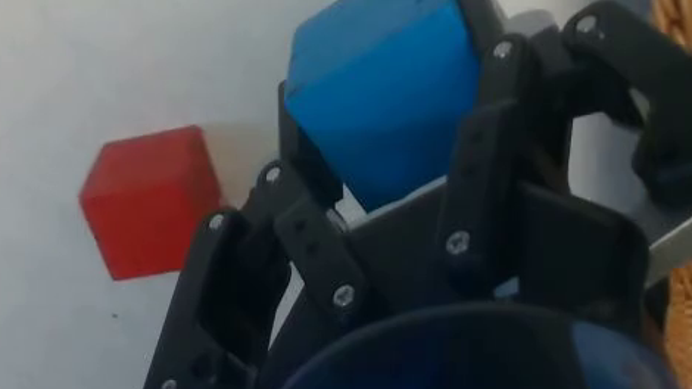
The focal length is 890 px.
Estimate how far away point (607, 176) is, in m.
0.425
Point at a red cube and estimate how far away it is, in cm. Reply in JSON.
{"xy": [152, 187], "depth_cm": 38.4}
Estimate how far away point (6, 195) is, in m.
0.452
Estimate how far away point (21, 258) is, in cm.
47.2
